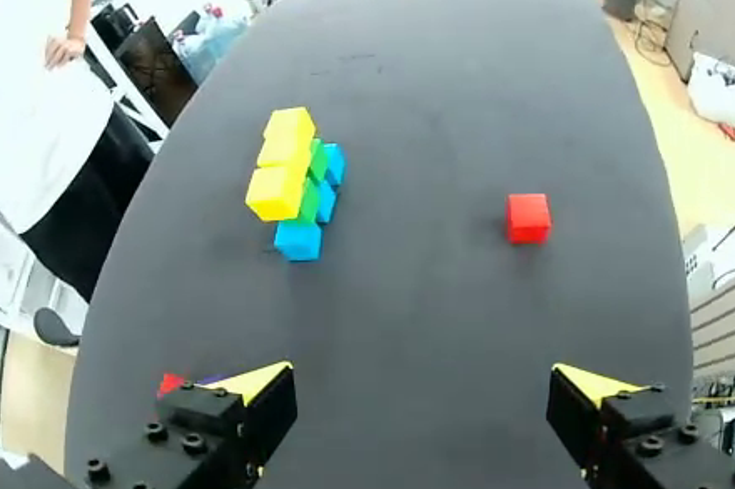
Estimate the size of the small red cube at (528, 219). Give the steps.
Actual span ≈ 3.9 cm
Edges: (528, 194), (528, 242)
Apparent span = 242 − 194 = 48 px
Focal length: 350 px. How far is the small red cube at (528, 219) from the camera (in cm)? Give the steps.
Depth = focal length × actual span ÷ apparent span = 350 × 3.9 ÷ 48 = 28.4 cm
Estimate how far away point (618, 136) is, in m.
0.331
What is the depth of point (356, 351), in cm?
26.3
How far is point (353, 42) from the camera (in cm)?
46.6
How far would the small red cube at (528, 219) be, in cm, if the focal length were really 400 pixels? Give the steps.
Depth = focal length × actual span ÷ apparent span = 400 × 3.9 ÷ 48 = 32.5 cm
